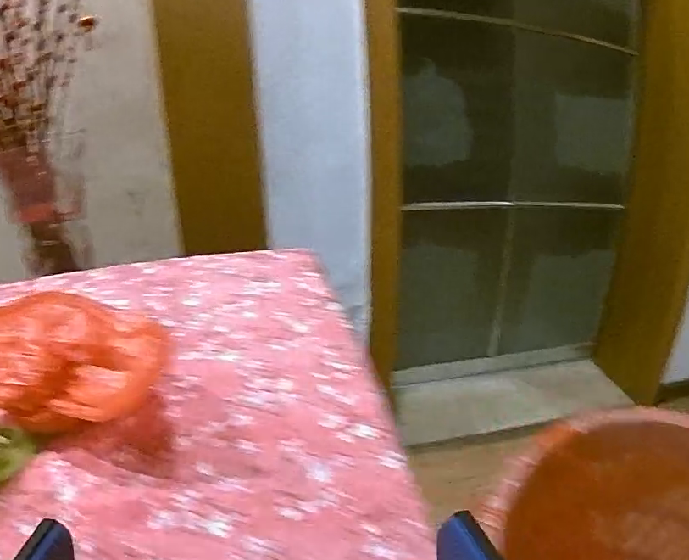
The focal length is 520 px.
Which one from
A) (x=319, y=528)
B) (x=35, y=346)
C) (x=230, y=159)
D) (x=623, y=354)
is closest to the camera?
(x=319, y=528)

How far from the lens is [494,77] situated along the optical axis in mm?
1283

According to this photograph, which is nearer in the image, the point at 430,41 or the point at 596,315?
the point at 430,41

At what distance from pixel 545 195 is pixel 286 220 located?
855 millimetres

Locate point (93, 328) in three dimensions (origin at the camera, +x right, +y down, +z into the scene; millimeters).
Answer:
(-148, 25, 285)

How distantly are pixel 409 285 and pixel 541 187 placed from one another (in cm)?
49.3

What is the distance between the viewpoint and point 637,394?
1.520m

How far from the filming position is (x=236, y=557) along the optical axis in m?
0.196

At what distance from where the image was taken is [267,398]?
30.2 centimetres

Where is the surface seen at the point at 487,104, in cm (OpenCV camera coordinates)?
(38.8, -47.3, 130.9)

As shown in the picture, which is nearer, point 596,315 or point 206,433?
point 206,433

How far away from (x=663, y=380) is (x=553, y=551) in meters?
1.489

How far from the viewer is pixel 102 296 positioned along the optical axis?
43.3 cm

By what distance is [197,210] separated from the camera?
928mm

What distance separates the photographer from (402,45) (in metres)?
1.193

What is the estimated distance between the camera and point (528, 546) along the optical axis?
296 mm

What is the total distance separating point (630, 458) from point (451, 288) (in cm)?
119.9
